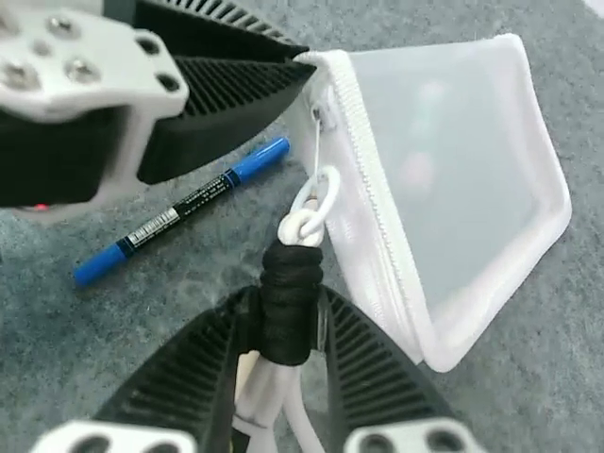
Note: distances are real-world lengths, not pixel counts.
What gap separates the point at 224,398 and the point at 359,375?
30 mm

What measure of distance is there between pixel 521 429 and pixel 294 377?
16.8 centimetres

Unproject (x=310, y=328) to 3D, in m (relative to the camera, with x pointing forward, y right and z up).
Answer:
(0.130, 0.000, -0.031)

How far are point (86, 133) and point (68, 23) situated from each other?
25mm

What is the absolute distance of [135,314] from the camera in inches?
8.63

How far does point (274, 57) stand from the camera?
6.27 inches

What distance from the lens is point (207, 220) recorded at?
9.56 inches

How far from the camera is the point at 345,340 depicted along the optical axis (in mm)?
107

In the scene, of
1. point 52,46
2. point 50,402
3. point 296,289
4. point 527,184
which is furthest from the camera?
point 527,184

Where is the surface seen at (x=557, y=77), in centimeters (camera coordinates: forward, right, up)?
(31.8, 18.4, 11.1)

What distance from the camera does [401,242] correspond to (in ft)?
0.551

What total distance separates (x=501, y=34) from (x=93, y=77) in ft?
1.046

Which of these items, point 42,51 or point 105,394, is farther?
point 105,394

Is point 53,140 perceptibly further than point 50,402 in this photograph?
No

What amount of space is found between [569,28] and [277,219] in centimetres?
28.6

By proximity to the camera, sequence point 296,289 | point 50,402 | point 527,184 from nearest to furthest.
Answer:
1. point 296,289
2. point 50,402
3. point 527,184

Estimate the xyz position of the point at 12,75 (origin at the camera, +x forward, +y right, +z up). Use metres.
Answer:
(0.078, -0.055, 0.028)

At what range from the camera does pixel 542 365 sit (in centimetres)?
24.7

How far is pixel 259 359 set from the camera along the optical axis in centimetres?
13.0

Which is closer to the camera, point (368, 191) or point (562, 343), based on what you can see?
point (368, 191)

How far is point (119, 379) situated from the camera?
20.8 centimetres

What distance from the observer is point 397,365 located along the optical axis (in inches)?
3.78

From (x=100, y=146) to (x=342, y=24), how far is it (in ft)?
0.823
